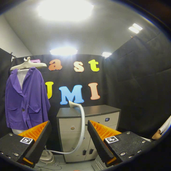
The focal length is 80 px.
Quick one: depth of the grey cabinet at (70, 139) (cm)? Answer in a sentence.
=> The distance from the camera to the grey cabinet at (70, 139) is 46.0 cm.
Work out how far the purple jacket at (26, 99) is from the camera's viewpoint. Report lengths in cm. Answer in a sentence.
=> From the lens, the purple jacket at (26, 99) is about 43.3 cm away.
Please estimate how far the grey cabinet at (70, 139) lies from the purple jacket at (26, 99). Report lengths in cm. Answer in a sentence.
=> The distance of the grey cabinet at (70, 139) from the purple jacket at (26, 99) is about 49.5 cm.
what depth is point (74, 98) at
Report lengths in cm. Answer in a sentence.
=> Relative to the camera, point (74, 98) sits at a depth of 108.3 cm.
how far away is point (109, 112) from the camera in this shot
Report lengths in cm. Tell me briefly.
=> Point (109, 112) appears at a camera distance of 53.3 cm.
